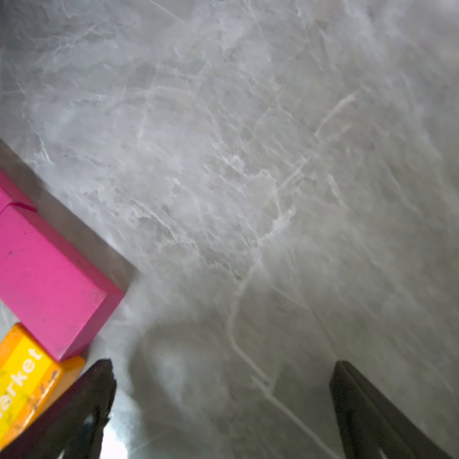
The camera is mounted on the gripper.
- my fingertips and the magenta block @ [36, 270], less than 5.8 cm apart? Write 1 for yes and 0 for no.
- 0
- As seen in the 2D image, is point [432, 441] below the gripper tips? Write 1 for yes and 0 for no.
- 1
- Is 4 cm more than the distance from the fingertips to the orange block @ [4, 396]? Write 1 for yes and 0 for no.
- 0
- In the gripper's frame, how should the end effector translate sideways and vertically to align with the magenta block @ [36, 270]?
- 7.5 cm left and 2.8 cm up
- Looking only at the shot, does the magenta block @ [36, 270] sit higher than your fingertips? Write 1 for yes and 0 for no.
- 1
